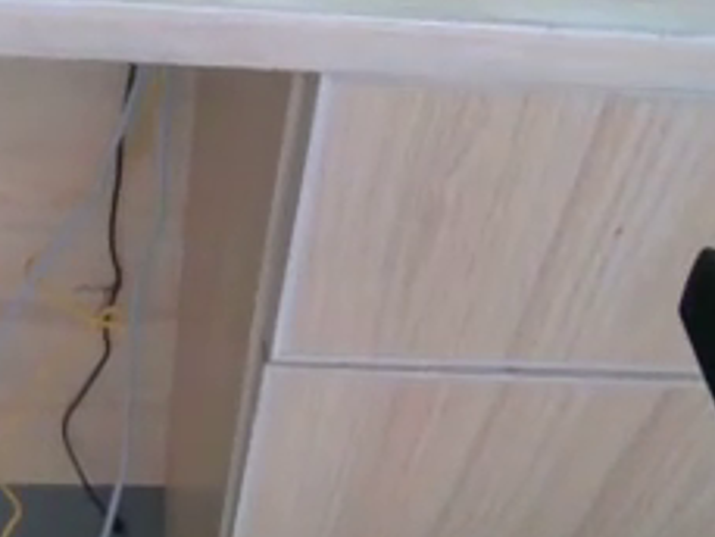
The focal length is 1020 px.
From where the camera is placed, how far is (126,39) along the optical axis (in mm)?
294

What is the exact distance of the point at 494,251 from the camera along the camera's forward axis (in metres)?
0.36

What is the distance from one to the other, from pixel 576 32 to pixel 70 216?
759 millimetres

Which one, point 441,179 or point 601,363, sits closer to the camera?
point 441,179

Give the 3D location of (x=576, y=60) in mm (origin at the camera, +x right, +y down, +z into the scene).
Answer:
(63, -60, 320)

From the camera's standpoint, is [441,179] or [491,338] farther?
[491,338]

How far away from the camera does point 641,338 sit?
15.90 inches

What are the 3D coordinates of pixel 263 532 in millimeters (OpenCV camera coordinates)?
(-43, 122, 473)

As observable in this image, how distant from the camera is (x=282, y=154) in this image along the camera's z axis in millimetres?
331

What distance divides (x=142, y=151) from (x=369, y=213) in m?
0.64

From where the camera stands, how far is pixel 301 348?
0.39 metres

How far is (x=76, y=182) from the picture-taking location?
972 millimetres

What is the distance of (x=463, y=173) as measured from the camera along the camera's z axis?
1.104 ft

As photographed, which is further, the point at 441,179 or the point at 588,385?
the point at 588,385

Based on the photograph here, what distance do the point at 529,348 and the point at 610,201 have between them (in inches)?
2.82

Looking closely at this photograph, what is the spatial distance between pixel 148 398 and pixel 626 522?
0.78 m

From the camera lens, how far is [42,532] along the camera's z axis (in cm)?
123.1

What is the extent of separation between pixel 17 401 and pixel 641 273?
3.119 feet

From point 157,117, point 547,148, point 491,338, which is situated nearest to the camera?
point 547,148

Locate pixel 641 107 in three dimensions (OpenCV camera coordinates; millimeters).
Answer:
(84, -48, 328)

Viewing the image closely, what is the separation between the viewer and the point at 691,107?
13.01 inches

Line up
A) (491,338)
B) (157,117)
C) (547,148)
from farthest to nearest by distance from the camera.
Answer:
(157,117) > (491,338) > (547,148)
